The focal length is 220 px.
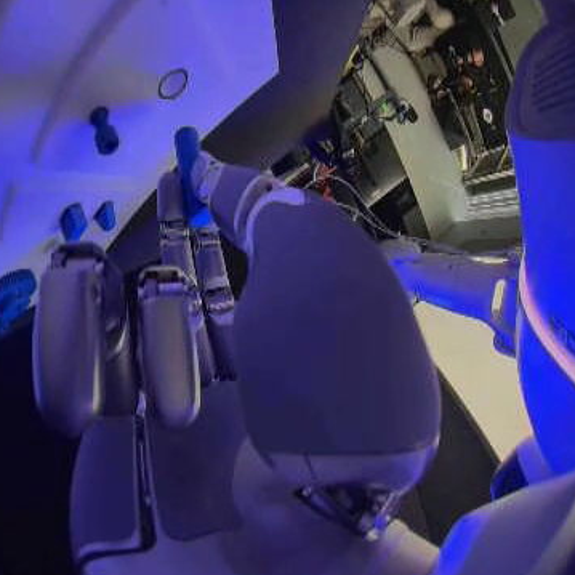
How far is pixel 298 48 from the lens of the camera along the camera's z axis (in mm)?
167

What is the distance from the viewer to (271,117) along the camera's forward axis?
28.3cm

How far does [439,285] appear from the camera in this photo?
1.274 feet

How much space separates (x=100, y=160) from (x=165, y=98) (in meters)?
0.06

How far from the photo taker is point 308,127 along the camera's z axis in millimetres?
470

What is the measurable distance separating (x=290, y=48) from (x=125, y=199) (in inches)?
8.48

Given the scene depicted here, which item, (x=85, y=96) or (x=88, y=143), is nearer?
(x=85, y=96)

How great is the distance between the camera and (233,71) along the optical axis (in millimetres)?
137

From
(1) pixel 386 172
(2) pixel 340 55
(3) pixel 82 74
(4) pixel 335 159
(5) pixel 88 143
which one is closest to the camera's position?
(3) pixel 82 74

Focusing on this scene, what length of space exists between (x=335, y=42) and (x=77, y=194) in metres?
0.31

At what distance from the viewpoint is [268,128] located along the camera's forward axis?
1.031 feet

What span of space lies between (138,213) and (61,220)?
0.463 feet

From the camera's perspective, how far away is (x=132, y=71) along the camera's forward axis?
71mm

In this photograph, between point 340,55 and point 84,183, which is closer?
point 84,183

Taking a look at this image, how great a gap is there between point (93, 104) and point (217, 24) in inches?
3.34

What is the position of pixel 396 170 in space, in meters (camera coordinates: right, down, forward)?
(0.792, -0.629, 1.342)

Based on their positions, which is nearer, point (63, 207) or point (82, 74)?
point (82, 74)

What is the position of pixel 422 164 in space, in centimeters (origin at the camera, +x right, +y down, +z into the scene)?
(166.6, -111.2, 217.4)

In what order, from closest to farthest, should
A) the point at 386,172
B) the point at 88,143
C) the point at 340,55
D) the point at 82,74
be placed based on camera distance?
the point at 82,74 → the point at 88,143 → the point at 340,55 → the point at 386,172

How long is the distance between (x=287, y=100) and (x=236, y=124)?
9.4cm

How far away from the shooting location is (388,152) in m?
1.31

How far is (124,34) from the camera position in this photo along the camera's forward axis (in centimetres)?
5.0

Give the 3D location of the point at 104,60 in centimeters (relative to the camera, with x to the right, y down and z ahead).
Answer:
(-8.4, -8.5, 5.3)
